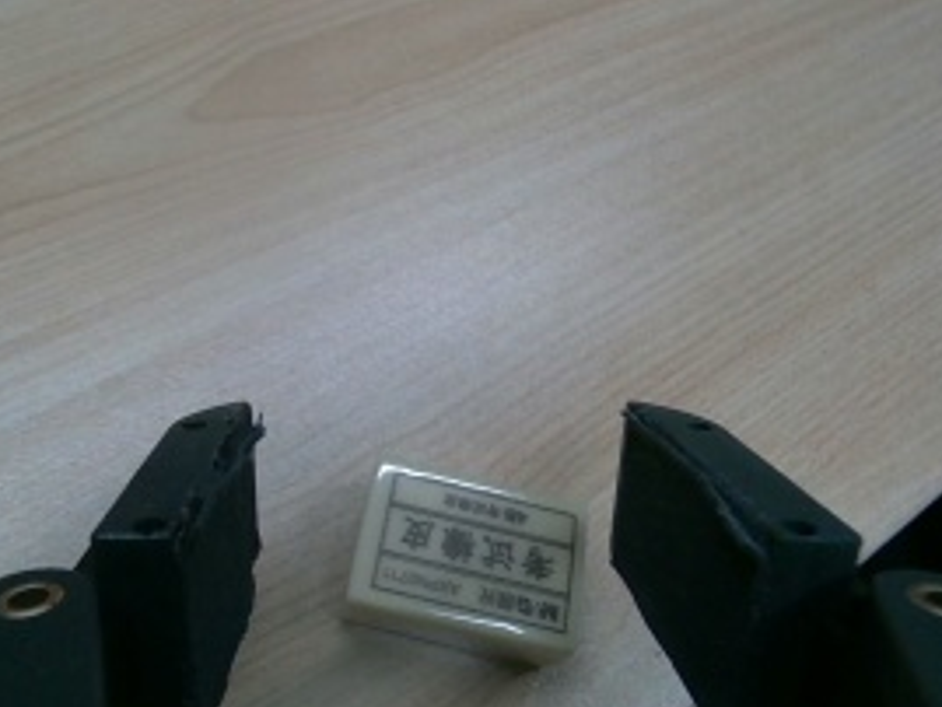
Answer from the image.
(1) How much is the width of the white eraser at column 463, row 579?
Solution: 2.3 centimetres
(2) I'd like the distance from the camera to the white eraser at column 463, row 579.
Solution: 10.9 centimetres
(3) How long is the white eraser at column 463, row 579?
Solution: 3.3 centimetres
